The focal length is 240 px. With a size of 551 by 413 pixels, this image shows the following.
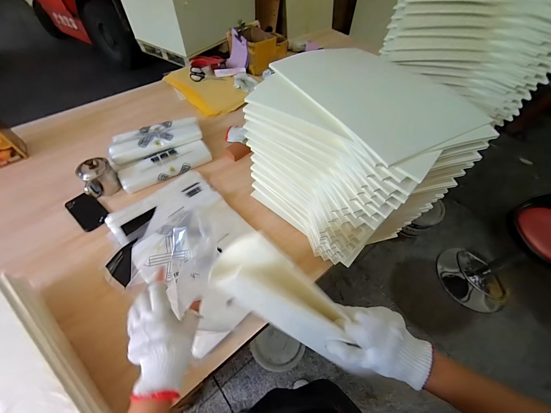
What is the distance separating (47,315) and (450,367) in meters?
0.719

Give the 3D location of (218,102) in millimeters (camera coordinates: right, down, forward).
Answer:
(-250, -455, 1030)

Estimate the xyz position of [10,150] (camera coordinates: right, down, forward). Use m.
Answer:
(-0.878, -0.185, 0.784)

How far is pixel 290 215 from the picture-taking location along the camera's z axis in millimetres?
687

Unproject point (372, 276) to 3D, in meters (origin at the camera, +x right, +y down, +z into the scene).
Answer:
(0.586, 0.423, 1.434)

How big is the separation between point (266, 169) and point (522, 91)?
63.3 cm

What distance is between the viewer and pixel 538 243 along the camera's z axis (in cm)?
102.8

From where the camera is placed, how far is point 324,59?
1.791 ft

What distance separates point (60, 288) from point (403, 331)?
0.745 m

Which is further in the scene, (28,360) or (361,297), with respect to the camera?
(361,297)

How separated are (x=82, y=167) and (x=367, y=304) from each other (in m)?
1.453

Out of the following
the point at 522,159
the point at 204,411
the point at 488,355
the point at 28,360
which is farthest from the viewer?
the point at 522,159

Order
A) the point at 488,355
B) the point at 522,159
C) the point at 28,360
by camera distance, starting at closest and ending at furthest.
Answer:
the point at 28,360
the point at 488,355
the point at 522,159

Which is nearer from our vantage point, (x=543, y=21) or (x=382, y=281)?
(x=543, y=21)

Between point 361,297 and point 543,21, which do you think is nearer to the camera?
point 543,21

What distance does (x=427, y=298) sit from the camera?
4.454 ft

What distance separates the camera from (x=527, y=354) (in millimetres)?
1193

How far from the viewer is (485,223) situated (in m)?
1.332

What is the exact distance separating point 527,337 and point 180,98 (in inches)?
83.29

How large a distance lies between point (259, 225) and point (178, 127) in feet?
1.475

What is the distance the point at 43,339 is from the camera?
17.06 inches

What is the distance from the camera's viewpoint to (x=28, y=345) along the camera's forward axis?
1.368ft

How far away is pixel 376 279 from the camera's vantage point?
1.429 m
